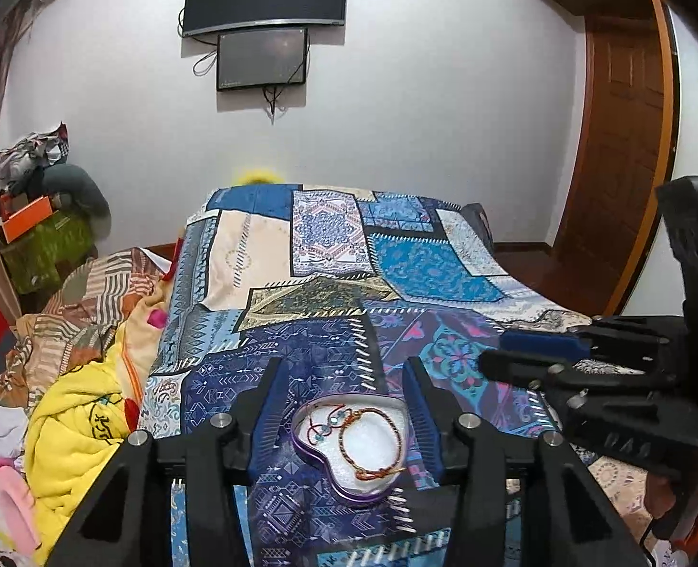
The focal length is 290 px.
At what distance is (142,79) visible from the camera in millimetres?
863

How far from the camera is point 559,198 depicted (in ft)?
5.63

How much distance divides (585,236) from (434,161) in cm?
120.7

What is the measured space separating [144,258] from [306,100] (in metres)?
0.97

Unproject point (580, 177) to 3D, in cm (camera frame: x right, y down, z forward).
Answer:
(161.5, -75.5, 146.2)

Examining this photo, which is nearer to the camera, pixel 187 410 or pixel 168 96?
pixel 187 410

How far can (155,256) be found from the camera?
0.77 metres

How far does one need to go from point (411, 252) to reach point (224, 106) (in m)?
1.11

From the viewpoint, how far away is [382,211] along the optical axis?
29.35 inches

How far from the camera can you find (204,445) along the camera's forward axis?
65 mm

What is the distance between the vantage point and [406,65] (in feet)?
3.69

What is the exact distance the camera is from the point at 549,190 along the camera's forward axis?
1.69m

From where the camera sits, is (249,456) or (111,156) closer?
(249,456)

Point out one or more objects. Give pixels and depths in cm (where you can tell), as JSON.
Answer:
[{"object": "yellow blanket", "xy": [76, 432]}, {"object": "blue patchwork bedspread", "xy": [417, 270], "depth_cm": 61.4}, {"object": "heart-shaped purple tin", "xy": [353, 449], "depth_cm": 20.7}, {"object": "bed", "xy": [326, 270], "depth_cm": 57.2}]

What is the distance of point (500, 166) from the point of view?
1526 millimetres

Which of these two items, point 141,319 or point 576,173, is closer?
point 141,319

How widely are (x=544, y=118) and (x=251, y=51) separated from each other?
5.742 ft

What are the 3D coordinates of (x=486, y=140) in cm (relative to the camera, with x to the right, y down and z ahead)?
(79.5, -83.3, 141.6)
